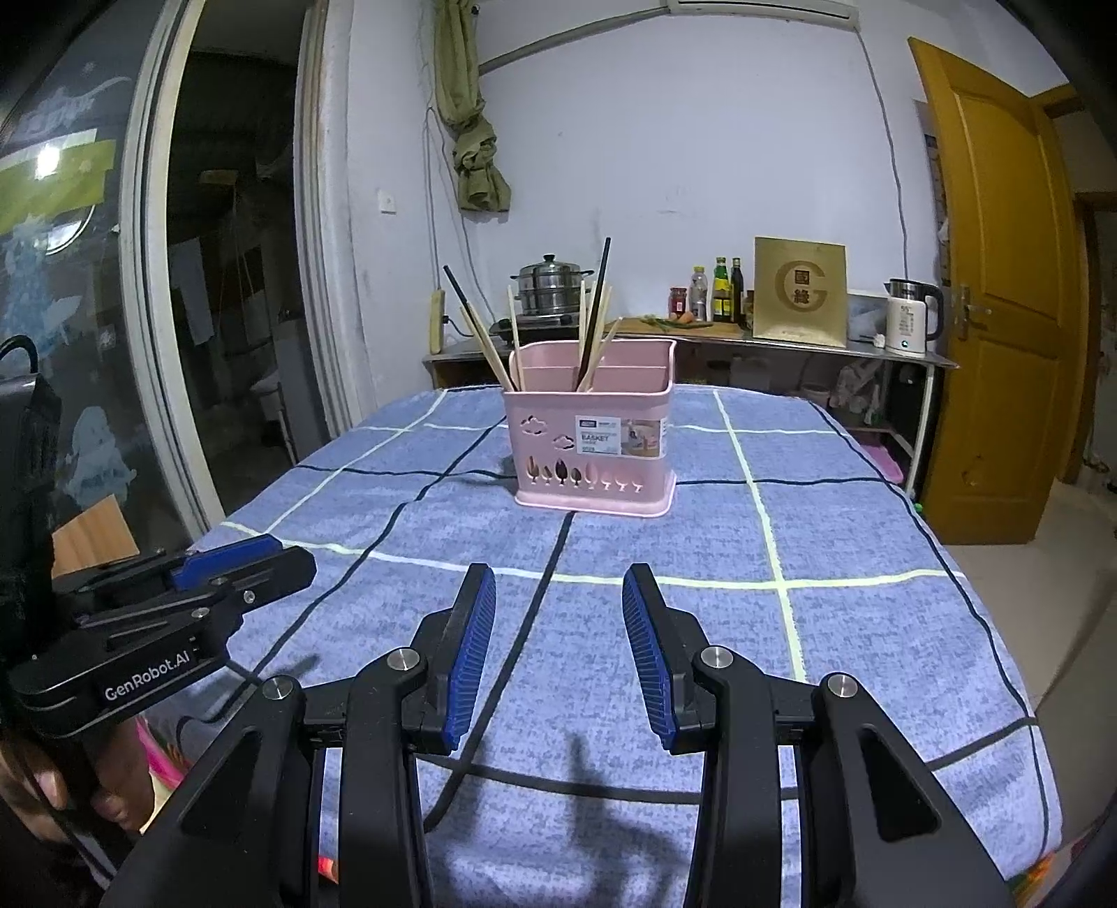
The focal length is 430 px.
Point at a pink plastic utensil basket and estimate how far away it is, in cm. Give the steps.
Location: (591, 449)
Edges: (508, 428), (666, 428)
Span in the image = 666 − 508 = 158 px
Physical span ≈ 13.7 cm
Depth = focal length × physical span ÷ span in the image = 430 × 13.7 ÷ 158 = 37.3 cm
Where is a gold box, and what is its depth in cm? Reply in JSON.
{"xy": [801, 279], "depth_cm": 99.4}
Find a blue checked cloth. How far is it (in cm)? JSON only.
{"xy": [804, 562], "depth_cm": 27.7}
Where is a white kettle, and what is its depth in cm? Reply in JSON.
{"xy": [905, 332], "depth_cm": 92.0}
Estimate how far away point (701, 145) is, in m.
1.254
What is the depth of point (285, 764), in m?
0.047
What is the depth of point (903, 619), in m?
0.202
